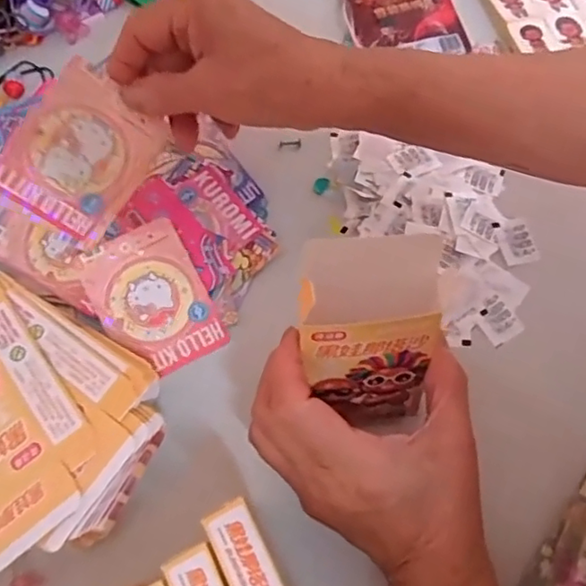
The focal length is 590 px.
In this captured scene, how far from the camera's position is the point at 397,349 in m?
0.276

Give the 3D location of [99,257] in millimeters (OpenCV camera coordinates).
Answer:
(-114, -21, 354)

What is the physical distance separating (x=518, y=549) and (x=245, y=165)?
0.296 meters

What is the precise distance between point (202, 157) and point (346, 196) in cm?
10.2

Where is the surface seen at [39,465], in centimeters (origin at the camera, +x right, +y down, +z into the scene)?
(-12.3, 8.4, 29.6)

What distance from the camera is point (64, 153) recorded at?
0.327 metres

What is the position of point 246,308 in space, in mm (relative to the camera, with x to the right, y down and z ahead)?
(-28, 9, 365)

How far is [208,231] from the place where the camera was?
1.236 ft

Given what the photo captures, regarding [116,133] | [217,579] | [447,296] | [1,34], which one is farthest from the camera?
[1,34]

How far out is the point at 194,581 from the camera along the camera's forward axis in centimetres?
25.5

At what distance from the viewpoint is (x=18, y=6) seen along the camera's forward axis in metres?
0.431

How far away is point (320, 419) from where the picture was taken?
25.8 cm

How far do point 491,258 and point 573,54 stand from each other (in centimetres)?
13.6

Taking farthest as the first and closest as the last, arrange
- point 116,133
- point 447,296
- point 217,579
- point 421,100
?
point 447,296
point 116,133
point 421,100
point 217,579

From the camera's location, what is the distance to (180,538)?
0.318 m

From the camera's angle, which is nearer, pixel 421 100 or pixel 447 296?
pixel 421 100

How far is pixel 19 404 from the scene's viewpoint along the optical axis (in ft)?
1.009

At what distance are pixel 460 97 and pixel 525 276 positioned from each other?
141mm

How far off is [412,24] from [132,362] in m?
0.320

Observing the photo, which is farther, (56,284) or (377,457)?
(56,284)

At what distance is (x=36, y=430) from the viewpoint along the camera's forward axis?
30.2cm

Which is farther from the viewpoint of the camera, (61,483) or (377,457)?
(61,483)

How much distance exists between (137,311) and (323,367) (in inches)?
5.14
